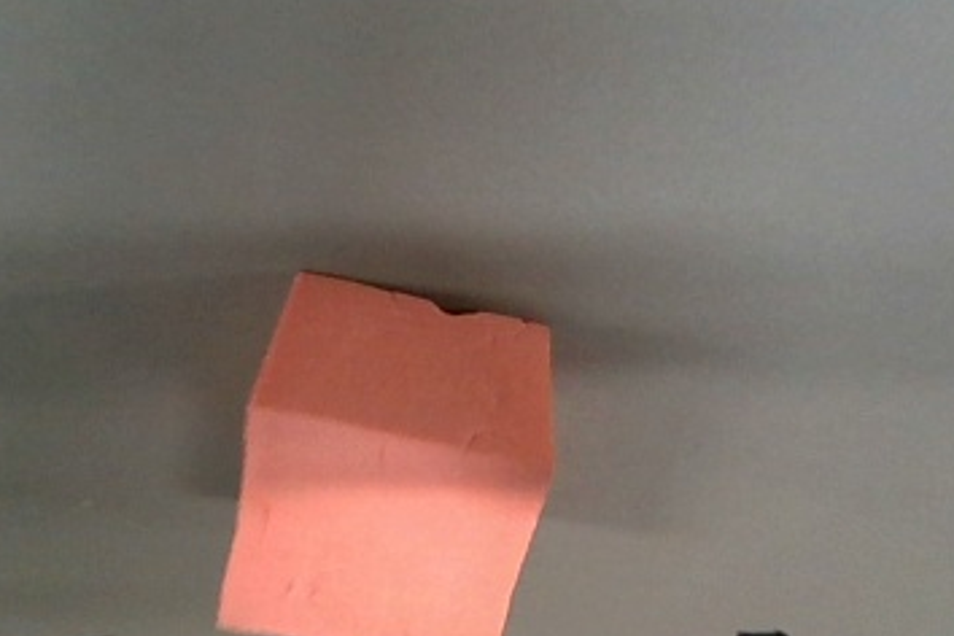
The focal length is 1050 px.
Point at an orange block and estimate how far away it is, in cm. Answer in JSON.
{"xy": [400, 419], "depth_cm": 21.3}
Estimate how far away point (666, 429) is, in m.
0.275
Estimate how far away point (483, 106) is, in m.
0.238
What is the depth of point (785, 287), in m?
0.256
